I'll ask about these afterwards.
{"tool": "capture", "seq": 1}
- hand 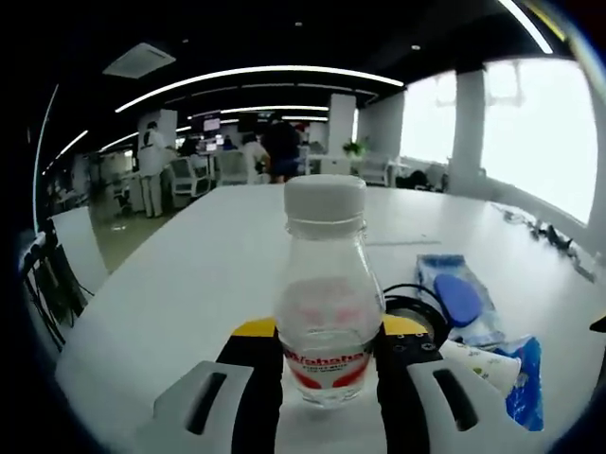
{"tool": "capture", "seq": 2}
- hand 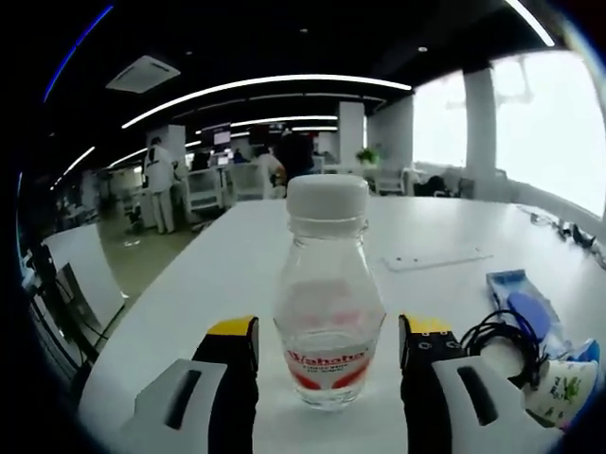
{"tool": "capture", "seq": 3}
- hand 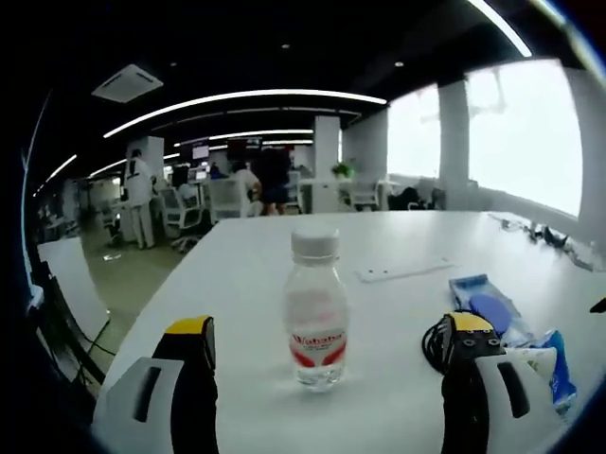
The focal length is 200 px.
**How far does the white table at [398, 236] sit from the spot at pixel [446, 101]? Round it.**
3.1 m

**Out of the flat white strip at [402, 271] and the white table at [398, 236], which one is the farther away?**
The white table

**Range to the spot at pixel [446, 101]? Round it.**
2.2 m

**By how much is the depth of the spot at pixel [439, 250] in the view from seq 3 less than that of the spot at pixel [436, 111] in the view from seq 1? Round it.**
2.1 m

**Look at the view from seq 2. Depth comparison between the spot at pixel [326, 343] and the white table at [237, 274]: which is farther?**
The white table at [237, 274]

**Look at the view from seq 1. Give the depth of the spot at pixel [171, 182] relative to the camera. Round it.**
2.4 m

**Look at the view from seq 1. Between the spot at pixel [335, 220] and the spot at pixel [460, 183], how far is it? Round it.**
1.5 m

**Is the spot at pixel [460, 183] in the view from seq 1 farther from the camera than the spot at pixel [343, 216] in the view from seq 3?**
Yes

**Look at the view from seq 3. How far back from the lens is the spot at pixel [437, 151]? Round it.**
2.7 m

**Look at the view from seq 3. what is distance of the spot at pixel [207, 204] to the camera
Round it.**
2.6 m

